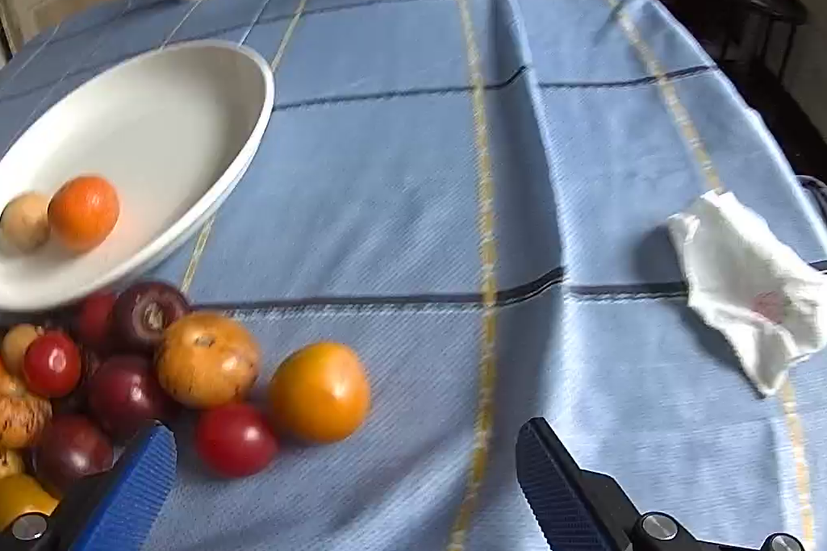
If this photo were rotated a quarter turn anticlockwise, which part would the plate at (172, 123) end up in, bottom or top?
bottom
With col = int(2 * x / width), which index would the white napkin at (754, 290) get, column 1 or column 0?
column 1
